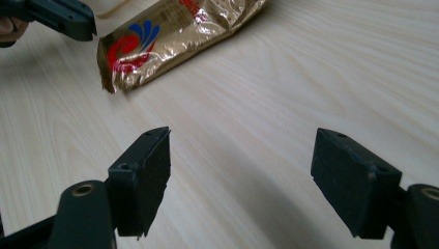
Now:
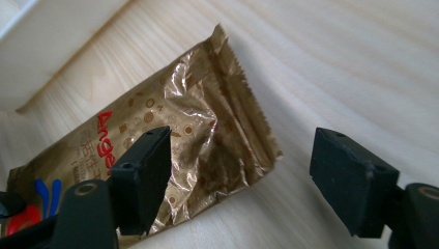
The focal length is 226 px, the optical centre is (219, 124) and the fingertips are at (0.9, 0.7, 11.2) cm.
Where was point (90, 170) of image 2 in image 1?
[174, 11]
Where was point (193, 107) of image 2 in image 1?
out of view
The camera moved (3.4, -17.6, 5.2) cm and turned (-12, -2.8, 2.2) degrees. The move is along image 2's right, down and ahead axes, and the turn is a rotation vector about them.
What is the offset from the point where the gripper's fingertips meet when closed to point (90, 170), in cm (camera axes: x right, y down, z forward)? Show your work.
Match in image 1: (174, 11)
Lens distortion: small
Corrected for the turn = (174, 11) rotated by (12, 2.8, -2.2) degrees = (174, -53)
Disparity in y = -53 - 170 = -223 px
Pixels from centre = -53 - 124 = -177 px
Depth = (focal length · move down - pixels from centre · move ahead) / disparity = (226 · (-17.6) - (-177) · 5.2) / (-223) = (-3977.6 - (-920.4)) / (-223) = -3057.2 / (-223) = 13.7 cm
Right of the camera = (x - centre x) · depth / focal length = (90 - 219) · 13.7 / 226 = -7.8 cm
Down from the camera = (y - centre y) · depth / focal length = (170 - 124) · 13.7 / 226 = 2.8 cm
Offset = (right, down, depth) - fingertips = (-7.8, 2.8, 13.7) - (0.9, 0.7, 11.2) = (-8.7, 2.1, 2.5) cm
Between the fingers? no
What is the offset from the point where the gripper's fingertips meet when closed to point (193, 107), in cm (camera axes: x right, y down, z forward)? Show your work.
Match in image 1: out of view, so can't triangulate
Depth ≈ 11.9 cm
Right of the camera = (x - centre x) · depth / focal length = (193 - 219) · 11.9 / 226 = -1.4 cm
Down from the camera = (y - centre y) · depth / focal length = (107 - 124) · 11.9 / 226 = -0.9 cm
Offset = (right, down, depth) - fingertips = (-1.4, -0.9, 11.9) - (0.9, 0.7, 11.2) = (-2.3, -1.6, 0.7) cm
Between the fingers? maybe
